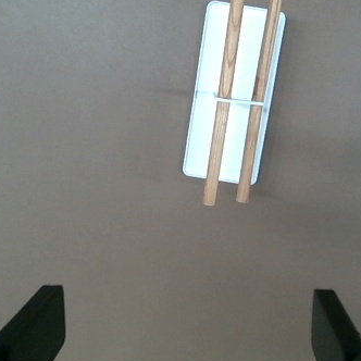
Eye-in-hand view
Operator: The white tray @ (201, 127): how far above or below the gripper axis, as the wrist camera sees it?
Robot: 6.1 cm up
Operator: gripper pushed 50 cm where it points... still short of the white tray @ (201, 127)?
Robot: No
